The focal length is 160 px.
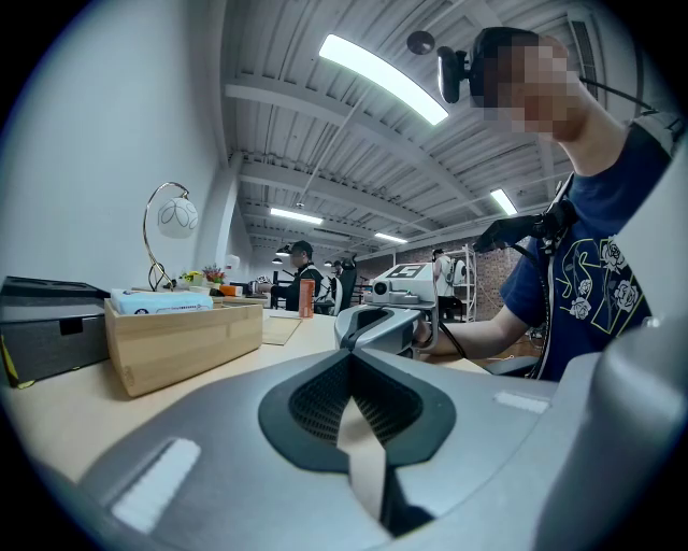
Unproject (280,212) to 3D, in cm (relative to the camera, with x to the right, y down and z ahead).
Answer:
(-137.7, -128.9, 317.1)

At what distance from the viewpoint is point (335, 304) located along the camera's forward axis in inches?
60.42

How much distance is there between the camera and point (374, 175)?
275.7 cm

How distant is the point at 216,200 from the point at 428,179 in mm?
3601

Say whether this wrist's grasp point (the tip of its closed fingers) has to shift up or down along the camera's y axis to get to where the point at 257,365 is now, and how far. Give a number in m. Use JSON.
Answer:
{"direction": "down", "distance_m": 0.084}

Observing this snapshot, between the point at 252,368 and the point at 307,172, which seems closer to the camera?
the point at 252,368

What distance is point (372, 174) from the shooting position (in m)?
2.730

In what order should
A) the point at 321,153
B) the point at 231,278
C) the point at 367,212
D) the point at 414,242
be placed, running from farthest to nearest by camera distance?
the point at 414,242
the point at 367,212
the point at 231,278
the point at 321,153

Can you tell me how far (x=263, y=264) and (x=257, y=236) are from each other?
89.6cm

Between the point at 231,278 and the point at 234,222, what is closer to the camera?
the point at 231,278

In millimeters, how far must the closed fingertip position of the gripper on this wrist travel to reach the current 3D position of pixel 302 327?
371

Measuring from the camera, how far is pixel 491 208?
9.774 ft

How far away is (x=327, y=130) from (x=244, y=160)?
1545 millimetres

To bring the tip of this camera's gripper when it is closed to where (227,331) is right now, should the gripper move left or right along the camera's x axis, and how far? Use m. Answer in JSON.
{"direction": "left", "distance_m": 0.179}

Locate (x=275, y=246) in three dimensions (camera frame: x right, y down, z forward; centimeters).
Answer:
(-219.7, -84.1, 485.6)

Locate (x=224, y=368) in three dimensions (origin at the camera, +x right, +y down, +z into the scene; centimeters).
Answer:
(-17.0, 13.3, 17.7)

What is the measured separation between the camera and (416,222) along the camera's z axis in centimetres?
388.9

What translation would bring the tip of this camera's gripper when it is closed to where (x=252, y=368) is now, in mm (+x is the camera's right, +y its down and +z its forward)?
(-142, 83, 85)

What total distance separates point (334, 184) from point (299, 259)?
215.5 cm

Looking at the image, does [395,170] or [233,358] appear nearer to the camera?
[233,358]

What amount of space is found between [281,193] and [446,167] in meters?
3.360

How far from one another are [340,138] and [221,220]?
6.797 ft

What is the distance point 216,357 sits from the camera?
175 millimetres

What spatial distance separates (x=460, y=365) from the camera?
0.691 feet

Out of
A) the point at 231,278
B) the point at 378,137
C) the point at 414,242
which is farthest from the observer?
the point at 414,242

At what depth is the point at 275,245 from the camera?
484.8 centimetres

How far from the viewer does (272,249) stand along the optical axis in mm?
4807
